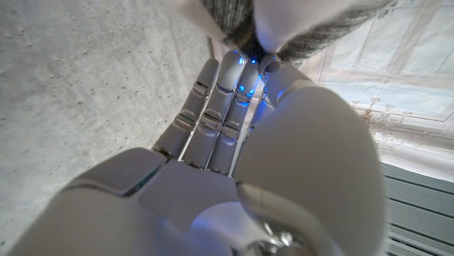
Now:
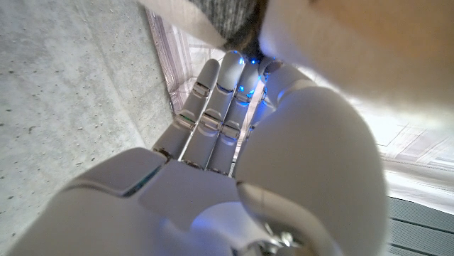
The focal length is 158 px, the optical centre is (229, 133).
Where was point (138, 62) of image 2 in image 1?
[195, 44]
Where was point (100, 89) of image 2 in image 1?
[171, 67]
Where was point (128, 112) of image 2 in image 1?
[188, 87]
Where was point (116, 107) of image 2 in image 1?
[181, 82]
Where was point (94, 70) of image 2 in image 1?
[169, 51]
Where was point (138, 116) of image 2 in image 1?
hidden
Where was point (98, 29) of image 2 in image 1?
[172, 18]
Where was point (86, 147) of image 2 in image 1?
[162, 111]
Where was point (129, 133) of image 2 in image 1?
hidden
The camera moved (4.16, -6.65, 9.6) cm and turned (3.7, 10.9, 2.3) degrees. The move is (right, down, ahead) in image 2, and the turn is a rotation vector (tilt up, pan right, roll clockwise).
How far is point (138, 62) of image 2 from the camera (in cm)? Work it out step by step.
Same point in image 1: (195, 44)
Lens distortion: small, but non-square pixels can throw off triangulation
Depth by eye ≈ 58.4 cm
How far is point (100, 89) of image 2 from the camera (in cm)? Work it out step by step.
Same point in image 1: (171, 67)
Lens distortion: small, but non-square pixels can throw off triangulation
Depth by eye ≈ 46.8 cm
